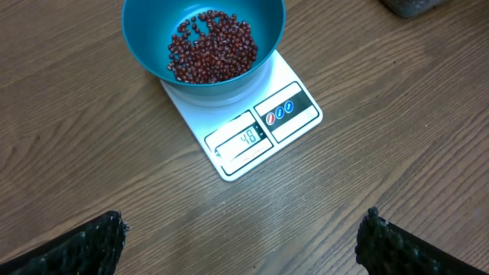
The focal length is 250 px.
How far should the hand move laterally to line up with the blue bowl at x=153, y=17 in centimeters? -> left by 10.8
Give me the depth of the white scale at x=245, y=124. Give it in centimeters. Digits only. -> 31.0
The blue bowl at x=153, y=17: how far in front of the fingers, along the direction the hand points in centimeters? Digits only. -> 25.4
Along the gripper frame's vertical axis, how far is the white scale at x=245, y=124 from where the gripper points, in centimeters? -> down by 4.9
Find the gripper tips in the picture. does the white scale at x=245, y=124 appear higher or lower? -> higher
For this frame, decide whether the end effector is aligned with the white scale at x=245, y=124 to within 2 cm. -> no
